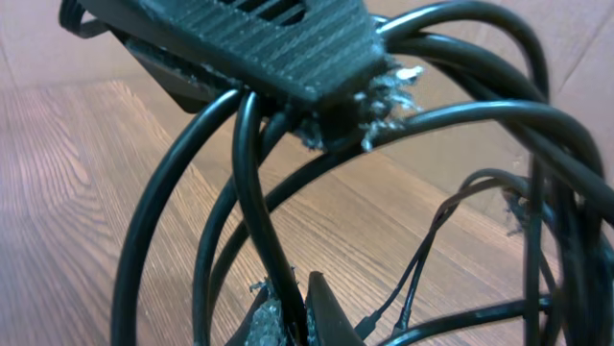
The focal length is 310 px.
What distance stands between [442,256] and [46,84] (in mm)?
955

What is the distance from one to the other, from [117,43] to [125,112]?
24.7 centimetres

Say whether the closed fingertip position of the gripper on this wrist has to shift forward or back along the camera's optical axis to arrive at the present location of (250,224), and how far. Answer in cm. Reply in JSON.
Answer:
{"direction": "back", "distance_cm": 2.8}

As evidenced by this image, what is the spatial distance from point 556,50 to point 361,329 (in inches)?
18.22

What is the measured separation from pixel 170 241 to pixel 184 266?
49 mm

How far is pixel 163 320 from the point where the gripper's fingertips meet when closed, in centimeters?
31.0

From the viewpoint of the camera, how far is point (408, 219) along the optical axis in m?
0.527

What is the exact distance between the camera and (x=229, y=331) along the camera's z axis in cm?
33.5

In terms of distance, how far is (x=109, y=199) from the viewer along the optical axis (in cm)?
47.2

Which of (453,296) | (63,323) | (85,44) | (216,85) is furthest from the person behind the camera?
(85,44)

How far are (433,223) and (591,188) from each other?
0.472m

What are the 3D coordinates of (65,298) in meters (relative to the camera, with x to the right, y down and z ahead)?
(-0.262, 0.139, 0.339)

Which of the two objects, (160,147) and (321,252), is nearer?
(321,252)

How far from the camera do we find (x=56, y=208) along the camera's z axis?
443 millimetres

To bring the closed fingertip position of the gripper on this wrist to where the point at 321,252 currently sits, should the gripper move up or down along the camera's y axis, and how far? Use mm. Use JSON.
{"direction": "down", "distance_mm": 80}

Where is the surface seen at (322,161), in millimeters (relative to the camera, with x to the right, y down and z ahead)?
(4, -2, 70)

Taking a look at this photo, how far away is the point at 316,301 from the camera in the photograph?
7.1cm

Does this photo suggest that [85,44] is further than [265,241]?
Yes

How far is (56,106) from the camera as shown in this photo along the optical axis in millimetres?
685

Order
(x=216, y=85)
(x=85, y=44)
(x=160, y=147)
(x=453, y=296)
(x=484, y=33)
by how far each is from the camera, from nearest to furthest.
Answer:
(x=216, y=85) < (x=453, y=296) < (x=484, y=33) < (x=160, y=147) < (x=85, y=44)

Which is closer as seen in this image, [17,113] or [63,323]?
[63,323]

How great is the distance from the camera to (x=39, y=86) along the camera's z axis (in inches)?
29.53

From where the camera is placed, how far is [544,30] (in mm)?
440

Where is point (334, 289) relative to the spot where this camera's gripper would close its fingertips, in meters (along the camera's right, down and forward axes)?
(0.038, 0.115, 0.300)

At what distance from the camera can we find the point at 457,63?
6.1 cm

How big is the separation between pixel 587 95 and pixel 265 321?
1.811ft

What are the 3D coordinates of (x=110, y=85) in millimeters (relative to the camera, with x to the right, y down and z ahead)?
(-512, -228, 817)
